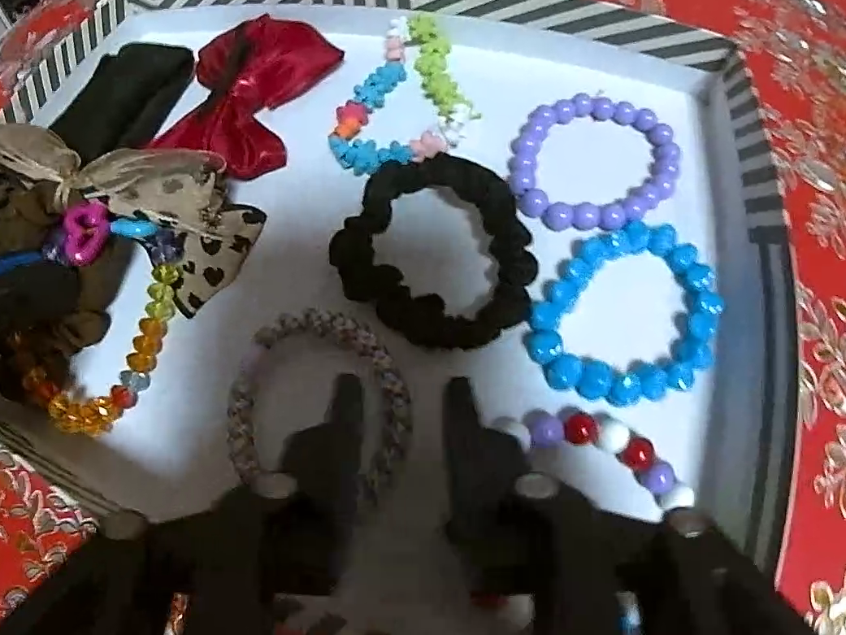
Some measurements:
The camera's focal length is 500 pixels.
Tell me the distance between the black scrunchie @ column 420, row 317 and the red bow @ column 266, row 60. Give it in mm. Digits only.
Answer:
133
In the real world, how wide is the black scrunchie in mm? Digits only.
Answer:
62
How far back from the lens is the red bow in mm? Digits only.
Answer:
198
